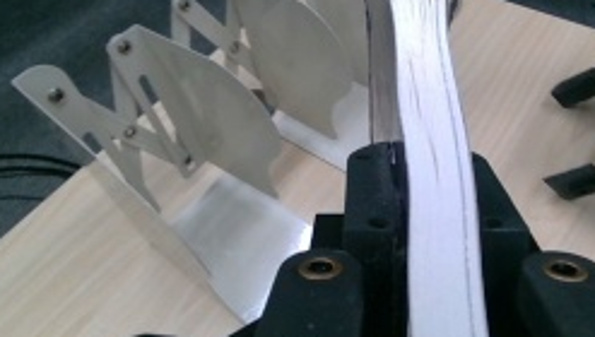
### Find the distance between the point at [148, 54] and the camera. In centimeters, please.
33.9 centimeters, roughly.

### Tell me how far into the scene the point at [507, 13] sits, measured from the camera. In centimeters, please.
The depth is 49.8 centimeters.

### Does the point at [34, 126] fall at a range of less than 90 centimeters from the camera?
no

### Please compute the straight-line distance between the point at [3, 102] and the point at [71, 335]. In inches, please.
approx 54.8 inches

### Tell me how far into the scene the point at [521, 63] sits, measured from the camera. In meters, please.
0.455 meters from the camera.

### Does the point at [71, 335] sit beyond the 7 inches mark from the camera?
yes

